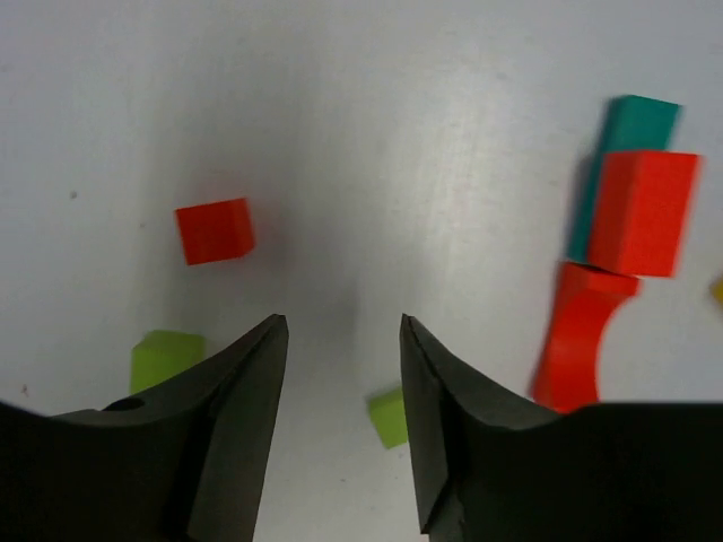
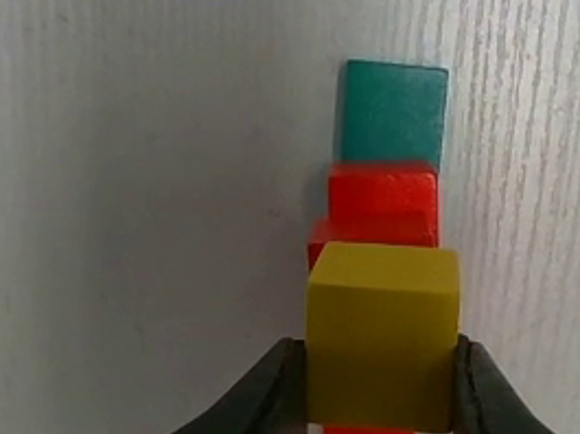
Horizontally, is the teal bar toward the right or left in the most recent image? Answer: right
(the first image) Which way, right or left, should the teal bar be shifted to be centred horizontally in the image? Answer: left
